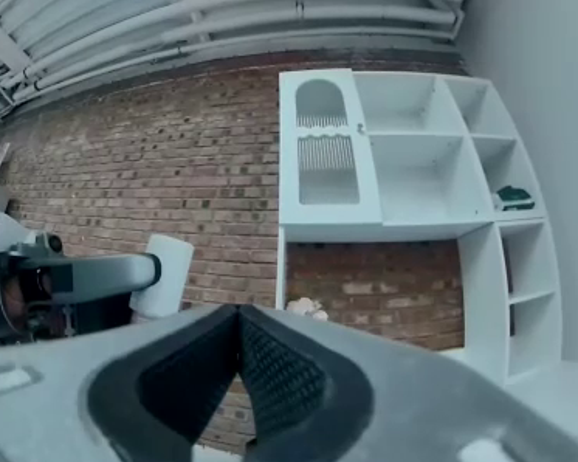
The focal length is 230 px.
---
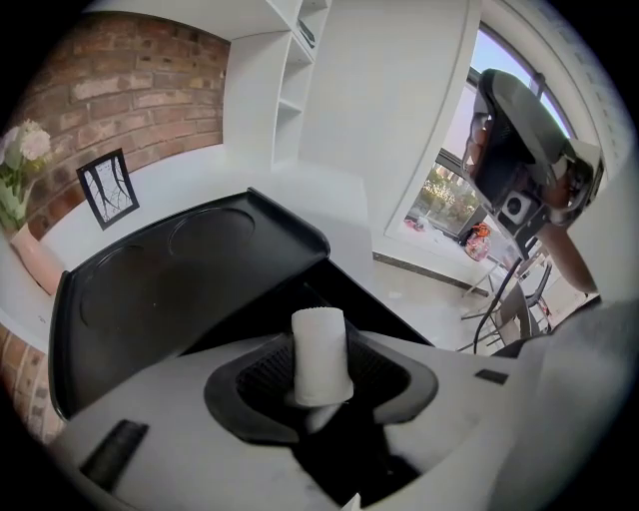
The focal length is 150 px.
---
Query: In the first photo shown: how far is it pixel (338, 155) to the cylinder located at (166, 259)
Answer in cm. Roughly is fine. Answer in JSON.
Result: {"answer_cm": 71}
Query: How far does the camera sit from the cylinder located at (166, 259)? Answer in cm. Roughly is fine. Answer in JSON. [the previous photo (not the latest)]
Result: {"answer_cm": 19}
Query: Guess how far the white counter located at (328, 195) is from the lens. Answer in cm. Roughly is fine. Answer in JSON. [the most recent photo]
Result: {"answer_cm": 43}
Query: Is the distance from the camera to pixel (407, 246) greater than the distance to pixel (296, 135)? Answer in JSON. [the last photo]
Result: {"answer": true}
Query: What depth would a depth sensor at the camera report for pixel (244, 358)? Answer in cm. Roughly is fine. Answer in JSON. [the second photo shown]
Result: {"answer_cm": 6}
